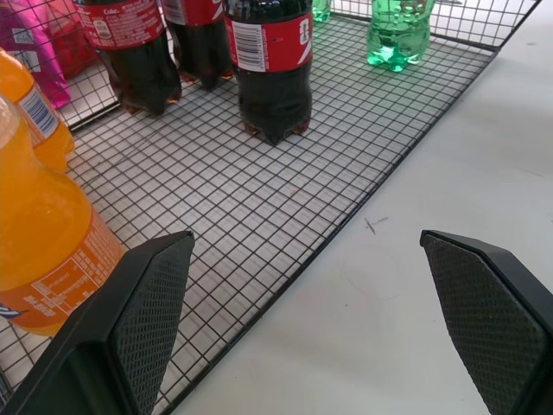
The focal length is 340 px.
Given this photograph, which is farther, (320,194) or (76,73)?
(76,73)

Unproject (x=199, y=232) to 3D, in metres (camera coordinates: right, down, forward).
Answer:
(-0.052, 0.015, 0.233)

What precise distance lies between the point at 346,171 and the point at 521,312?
20.3 centimetres

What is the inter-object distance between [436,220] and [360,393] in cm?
12.1

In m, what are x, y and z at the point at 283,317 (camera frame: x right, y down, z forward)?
(0.005, 0.060, 0.189)

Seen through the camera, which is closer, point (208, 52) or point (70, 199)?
point (70, 199)

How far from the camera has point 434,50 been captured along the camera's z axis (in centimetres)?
37.1

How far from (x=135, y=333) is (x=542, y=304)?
77 millimetres

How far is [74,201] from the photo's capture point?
0.152 m

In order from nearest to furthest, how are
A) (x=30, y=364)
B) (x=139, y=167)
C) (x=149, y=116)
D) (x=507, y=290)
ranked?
(x=507, y=290)
(x=30, y=364)
(x=139, y=167)
(x=149, y=116)

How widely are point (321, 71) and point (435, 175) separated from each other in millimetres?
177

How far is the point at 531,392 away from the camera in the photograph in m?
0.061

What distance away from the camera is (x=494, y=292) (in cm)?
7.0

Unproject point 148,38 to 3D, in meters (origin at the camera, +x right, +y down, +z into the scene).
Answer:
(-0.100, -0.135, 0.265)

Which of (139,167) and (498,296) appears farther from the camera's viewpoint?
(139,167)

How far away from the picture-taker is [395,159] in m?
0.264

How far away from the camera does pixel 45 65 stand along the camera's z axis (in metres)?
0.318

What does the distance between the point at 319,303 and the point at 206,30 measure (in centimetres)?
24.9

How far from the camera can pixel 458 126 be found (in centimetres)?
28.4

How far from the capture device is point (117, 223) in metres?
0.243

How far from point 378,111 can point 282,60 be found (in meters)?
0.118

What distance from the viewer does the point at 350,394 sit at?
0.530 ft

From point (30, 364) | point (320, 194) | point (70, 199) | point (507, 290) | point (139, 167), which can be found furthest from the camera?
point (139, 167)
